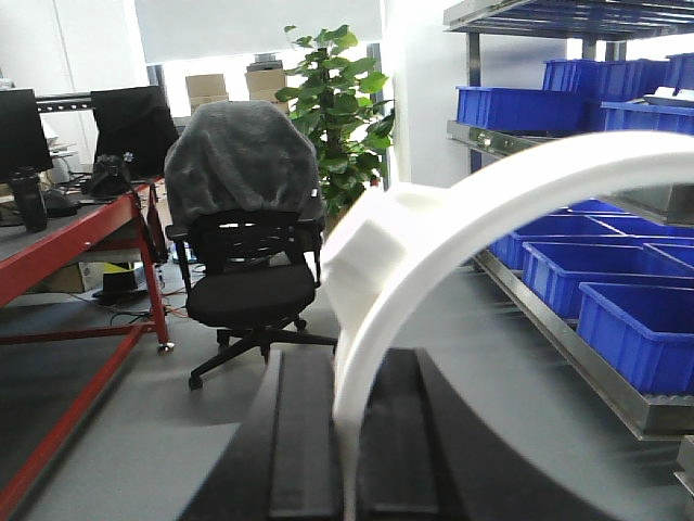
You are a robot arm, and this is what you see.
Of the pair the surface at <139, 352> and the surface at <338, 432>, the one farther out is the surface at <139, 352>.
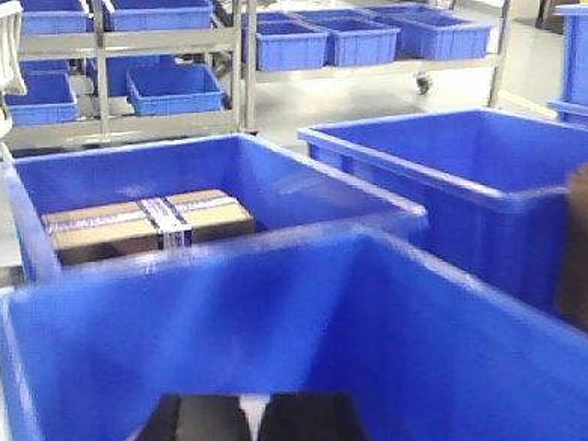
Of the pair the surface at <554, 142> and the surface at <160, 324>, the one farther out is the surface at <554, 142>.
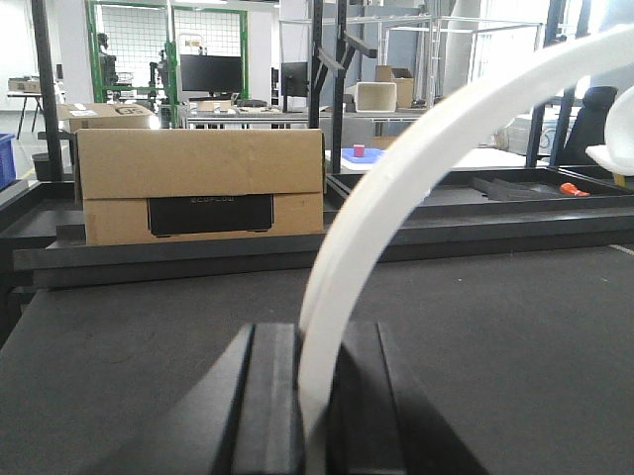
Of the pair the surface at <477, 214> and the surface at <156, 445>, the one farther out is the surface at <477, 214>.
